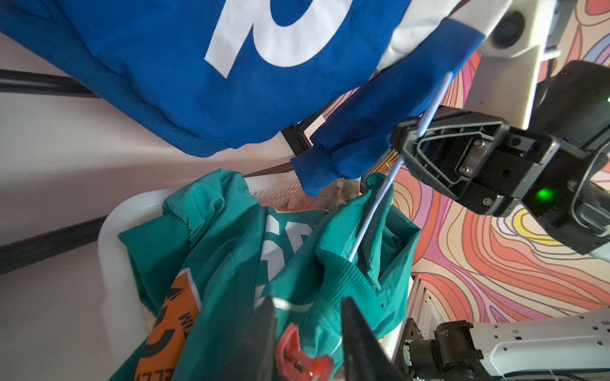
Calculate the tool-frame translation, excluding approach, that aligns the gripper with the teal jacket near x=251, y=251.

left 41 mm / down 25 mm

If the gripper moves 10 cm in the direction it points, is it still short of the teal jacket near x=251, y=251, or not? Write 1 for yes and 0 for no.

0

